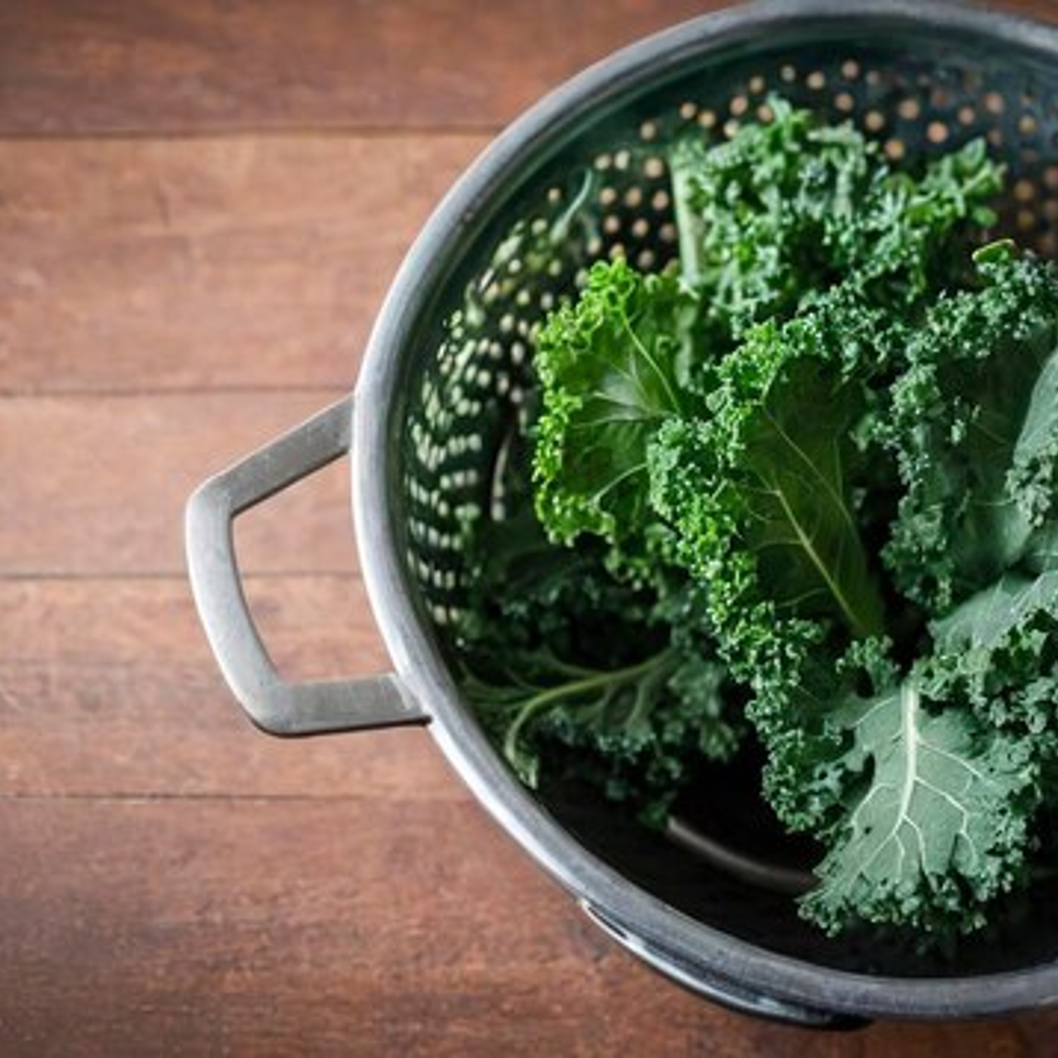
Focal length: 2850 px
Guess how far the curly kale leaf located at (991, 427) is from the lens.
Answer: About 71 cm.
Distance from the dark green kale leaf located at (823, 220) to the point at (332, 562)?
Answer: About 20 cm.
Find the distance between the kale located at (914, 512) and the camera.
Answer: About 73 cm.
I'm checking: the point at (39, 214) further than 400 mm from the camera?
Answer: Yes.
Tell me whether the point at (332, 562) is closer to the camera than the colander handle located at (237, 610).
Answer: No.
